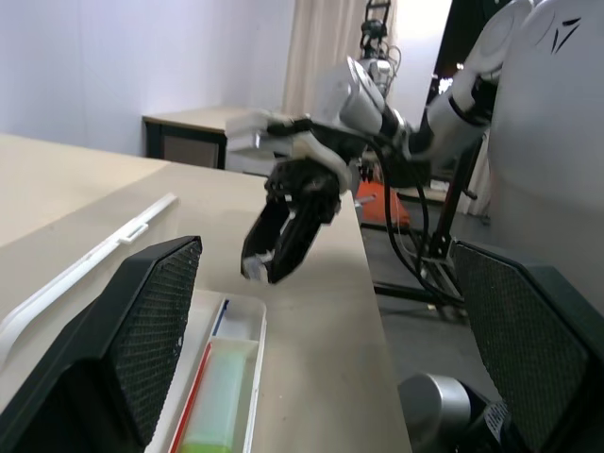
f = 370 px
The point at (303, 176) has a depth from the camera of 30.9cm.
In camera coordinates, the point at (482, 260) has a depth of 8.7cm.
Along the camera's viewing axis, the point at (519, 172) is 30.4cm out.
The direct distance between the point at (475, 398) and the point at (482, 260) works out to 39.9cm.
